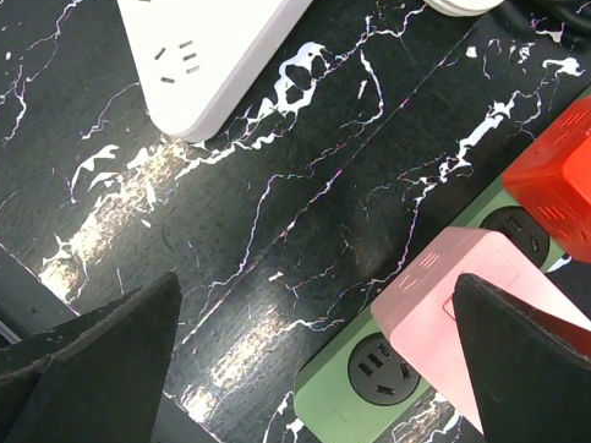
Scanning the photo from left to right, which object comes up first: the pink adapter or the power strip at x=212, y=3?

The power strip.

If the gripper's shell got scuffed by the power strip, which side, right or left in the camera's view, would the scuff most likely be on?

Left.

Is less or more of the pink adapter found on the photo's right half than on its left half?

More.

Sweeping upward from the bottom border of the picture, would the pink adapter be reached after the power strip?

No.

